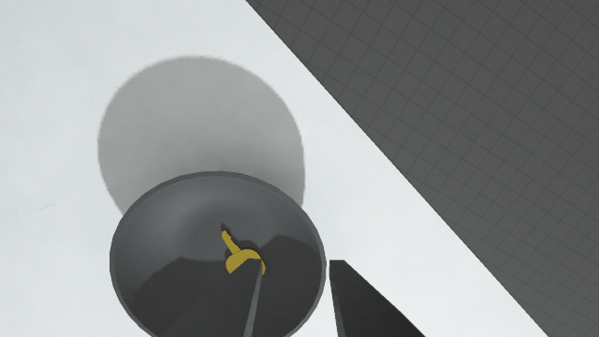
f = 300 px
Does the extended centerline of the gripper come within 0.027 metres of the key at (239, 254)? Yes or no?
no

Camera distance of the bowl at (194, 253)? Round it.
Close to 0.22 metres.

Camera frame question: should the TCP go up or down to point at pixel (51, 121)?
That's a move up.

